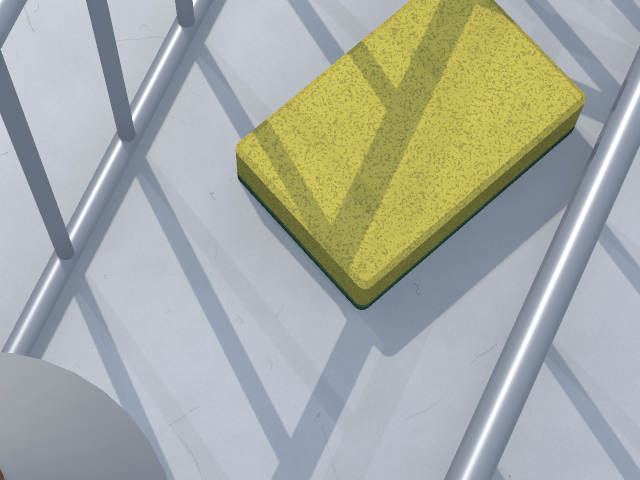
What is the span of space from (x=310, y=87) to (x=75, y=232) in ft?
0.310

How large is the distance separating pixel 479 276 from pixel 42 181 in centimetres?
17.0

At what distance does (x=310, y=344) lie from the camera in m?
0.692

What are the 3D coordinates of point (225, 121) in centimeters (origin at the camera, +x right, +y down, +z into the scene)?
(-3.3, -4.2, 71.4)

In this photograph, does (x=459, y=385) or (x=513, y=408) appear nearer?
(x=513, y=408)

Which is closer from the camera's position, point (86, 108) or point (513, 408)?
point (513, 408)

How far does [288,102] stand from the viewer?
0.684m

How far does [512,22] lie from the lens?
0.692 meters

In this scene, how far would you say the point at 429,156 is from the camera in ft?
2.224

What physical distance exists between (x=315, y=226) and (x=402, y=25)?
3.06 inches

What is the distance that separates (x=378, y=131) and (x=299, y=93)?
0.030 meters

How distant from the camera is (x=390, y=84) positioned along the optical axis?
68.5 cm

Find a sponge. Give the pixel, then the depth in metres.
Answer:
[407,140], 0.679 metres

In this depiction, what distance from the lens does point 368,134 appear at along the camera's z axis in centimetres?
67.9

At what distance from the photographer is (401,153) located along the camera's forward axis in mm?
678

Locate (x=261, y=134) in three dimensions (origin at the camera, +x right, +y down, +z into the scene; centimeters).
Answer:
(-2.0, -3.5, 67.9)

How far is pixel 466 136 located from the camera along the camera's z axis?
2.231ft
